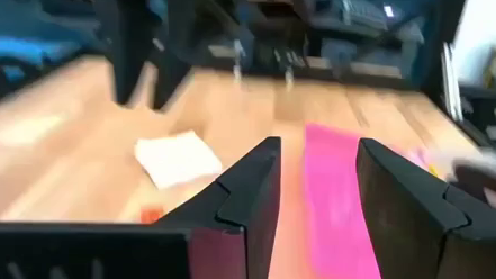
Depth aside, aligning with the pink notepad needs a move of 4 cm to the right and 19 cm down.
The approach-axis offset between the TCP and the pink notepad is 16 cm.
